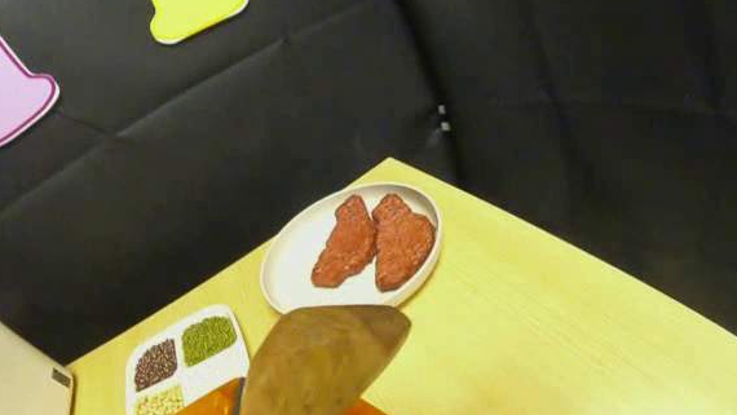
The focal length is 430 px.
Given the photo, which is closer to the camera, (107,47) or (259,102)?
(107,47)

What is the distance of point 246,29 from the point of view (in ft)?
1.82

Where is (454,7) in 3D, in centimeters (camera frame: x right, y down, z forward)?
(17.7, -40.3, 66.3)

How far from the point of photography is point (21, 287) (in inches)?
17.60

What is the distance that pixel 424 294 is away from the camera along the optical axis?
14.21 inches

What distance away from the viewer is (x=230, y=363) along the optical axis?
1.186 feet

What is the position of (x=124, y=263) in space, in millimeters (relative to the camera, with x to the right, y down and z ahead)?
(-360, 99, 539)

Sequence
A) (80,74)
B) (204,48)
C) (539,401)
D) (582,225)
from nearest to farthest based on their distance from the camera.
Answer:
(539,401)
(80,74)
(204,48)
(582,225)

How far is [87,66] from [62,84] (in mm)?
45

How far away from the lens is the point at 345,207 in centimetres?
47.5

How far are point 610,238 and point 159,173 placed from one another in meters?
0.86

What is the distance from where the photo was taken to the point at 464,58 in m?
0.73

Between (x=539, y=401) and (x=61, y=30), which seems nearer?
(x=539, y=401)

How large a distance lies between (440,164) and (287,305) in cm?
56.1

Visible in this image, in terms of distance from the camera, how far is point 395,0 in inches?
27.47

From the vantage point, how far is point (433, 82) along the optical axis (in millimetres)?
799

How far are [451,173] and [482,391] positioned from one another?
26.43 inches

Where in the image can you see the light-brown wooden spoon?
[316, 389]
